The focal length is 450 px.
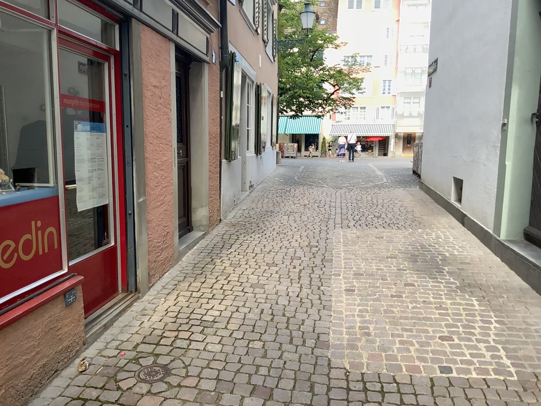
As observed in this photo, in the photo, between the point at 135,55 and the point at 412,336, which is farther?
the point at 135,55

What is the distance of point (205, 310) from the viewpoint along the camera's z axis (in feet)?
11.0

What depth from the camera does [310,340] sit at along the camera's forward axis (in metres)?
2.97

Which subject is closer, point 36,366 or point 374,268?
point 36,366

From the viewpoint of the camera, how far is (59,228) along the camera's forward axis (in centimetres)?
268

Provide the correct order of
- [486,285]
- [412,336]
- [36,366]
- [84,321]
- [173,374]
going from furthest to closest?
[486,285] → [412,336] → [84,321] → [173,374] → [36,366]

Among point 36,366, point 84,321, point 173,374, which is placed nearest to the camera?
point 36,366

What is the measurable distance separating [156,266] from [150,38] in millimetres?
1907

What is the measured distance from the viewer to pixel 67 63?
11.4 ft

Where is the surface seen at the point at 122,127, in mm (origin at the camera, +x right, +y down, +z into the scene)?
(-1075, -571, 3367)

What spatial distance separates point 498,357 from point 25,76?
12.6 feet

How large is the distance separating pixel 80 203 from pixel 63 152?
0.38 meters

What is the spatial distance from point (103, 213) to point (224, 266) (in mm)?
1325

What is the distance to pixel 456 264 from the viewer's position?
4.48 metres

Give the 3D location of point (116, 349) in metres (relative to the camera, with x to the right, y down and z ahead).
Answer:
(-0.92, 0.89, 2.76)

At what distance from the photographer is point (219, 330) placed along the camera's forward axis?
307 centimetres

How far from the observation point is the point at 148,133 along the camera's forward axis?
3.68 metres

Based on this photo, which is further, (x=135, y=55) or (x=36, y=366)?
(x=135, y=55)

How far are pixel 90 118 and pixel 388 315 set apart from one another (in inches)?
100

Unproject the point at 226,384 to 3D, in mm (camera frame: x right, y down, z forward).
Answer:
(-216, 982, 2432)

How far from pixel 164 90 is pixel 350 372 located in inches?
107

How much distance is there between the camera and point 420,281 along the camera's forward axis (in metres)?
4.00

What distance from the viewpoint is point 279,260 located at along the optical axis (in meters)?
4.59
